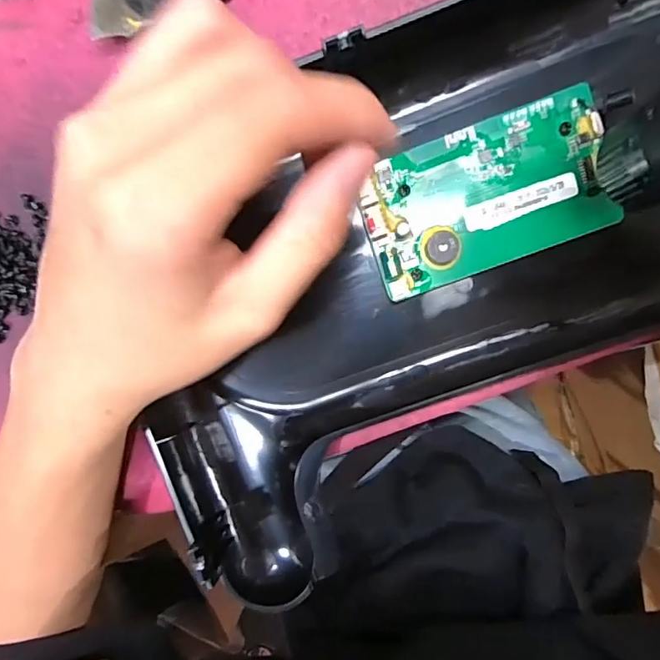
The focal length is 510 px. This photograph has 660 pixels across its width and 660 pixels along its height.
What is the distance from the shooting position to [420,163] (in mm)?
238

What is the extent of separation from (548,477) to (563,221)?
24.3cm

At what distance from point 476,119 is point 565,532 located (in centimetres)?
29.2

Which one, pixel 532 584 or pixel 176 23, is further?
pixel 532 584

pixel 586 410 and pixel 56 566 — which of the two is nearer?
pixel 56 566

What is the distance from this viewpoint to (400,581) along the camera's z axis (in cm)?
35.0

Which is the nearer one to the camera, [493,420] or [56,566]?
[56,566]

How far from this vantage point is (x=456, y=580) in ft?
1.147

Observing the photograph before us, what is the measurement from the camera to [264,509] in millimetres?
243

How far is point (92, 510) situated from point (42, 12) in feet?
0.740

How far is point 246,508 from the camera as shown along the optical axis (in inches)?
9.37

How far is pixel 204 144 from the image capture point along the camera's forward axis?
124 mm

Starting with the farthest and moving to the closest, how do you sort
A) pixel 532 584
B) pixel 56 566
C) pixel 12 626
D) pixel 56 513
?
pixel 532 584 → pixel 12 626 → pixel 56 566 → pixel 56 513

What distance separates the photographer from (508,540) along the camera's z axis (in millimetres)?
363

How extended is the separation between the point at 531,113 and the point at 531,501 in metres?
0.272

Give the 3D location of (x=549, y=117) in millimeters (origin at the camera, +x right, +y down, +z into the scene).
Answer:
(94, -89, 236)

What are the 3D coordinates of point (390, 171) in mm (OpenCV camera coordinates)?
(26, -67, 237)

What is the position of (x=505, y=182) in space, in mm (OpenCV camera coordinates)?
(77, -63, 237)

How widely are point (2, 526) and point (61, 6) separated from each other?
0.231m

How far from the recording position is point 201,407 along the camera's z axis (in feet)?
0.780

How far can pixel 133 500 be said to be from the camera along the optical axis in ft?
0.866

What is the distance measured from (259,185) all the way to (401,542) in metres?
0.314

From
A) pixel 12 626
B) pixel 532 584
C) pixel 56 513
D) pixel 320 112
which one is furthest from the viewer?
pixel 532 584
